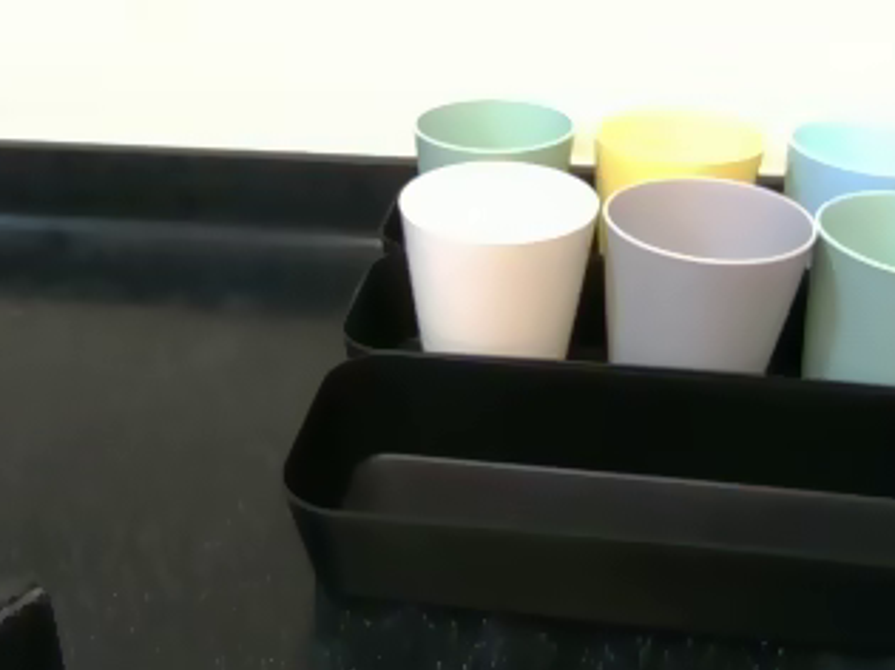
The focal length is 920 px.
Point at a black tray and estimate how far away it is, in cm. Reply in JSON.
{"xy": [828, 515], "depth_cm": 32.8}
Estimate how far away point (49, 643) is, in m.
0.100
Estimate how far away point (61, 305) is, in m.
0.472
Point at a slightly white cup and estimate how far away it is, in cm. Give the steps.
Location: (495, 282)
Edges: (410, 259), (586, 259)
Size in the image = 586 - 410 = 176 px
Actual size ≈ 6.5 cm
Distance from the camera = focal length · actual size / size in the image = 920 · 6.5 / 176 = 34.0 cm
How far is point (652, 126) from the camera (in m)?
0.426
